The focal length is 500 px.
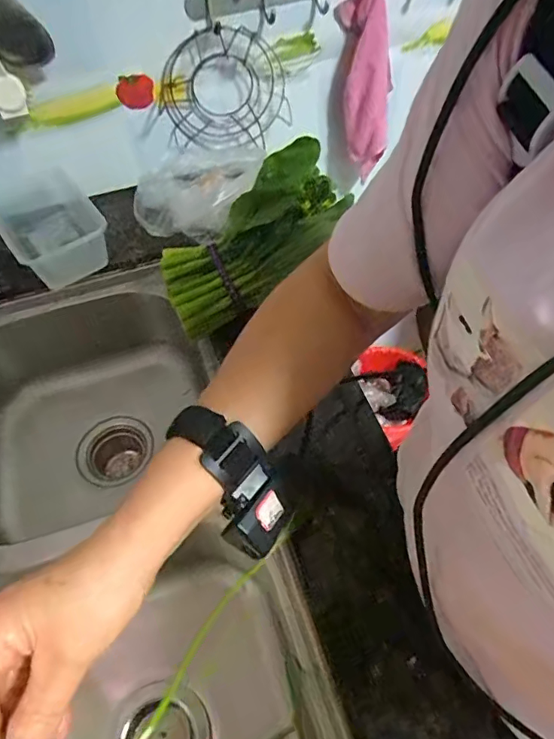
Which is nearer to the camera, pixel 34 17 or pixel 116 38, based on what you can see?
pixel 34 17

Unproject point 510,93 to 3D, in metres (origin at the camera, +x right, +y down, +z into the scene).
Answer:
(0.097, -0.114, 0.209)

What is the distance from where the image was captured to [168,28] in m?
0.88

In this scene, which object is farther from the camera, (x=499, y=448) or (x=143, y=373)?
(x=143, y=373)

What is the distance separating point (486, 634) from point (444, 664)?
0.14m

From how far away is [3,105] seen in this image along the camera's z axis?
0.64 meters

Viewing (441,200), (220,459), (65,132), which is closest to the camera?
(441,200)

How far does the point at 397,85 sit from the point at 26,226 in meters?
0.65

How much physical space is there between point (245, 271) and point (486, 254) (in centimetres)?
40.2

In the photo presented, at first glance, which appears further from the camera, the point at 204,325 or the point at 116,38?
the point at 116,38

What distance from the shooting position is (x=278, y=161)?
1.740ft

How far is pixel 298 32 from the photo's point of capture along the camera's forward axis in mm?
750

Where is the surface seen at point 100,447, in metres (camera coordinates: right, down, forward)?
(-0.275, 0.122, 0.787)

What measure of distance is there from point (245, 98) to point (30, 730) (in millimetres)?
817

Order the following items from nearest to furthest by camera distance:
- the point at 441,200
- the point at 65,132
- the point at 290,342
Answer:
the point at 441,200, the point at 290,342, the point at 65,132

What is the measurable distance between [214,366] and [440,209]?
0.42 meters

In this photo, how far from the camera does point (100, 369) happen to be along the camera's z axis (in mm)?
784

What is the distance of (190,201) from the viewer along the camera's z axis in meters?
0.72

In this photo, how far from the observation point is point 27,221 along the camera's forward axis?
76.5 cm

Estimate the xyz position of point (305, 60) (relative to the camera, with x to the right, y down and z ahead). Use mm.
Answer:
(46, -486, 794)

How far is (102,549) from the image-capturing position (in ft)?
0.87

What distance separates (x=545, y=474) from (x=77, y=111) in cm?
81.5

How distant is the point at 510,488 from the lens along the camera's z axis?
0.689 feet
